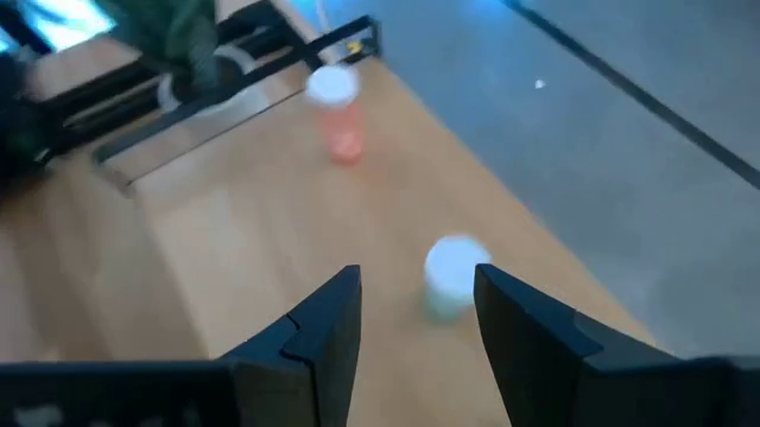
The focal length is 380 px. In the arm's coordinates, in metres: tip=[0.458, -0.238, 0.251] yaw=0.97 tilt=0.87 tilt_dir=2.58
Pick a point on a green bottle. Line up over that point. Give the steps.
Green bottle: pixel (453, 275)
Spot straight below the gripper: (418, 347)
Gap right in the image ~ 0.012 m
Gap up in the image ~ 0.016 m
Image right, in the arm's axes = (cos(yaw), sin(yaw)) = (cos(0.97), sin(0.97)) = (0.565, 0.825)
Image up, in the arm's axes = (-sin(yaw), cos(yaw)) = (-0.825, 0.565)
Move = gap right * image right + gap up * image up = 0.012 * (0.565, 0.825) + 0.016 * (-0.825, 0.565) = (-0.006, 0.019) m
Goal = tip + move = (0.458, -0.238) + (-0.006, 0.019) = (0.452, -0.219) m
Length of the move = sqrt((-0.006)**2 + 0.019**2) = 0.01992 m
Lined up already (within 0.02 m)? 0.01992 < 0.02, so yes
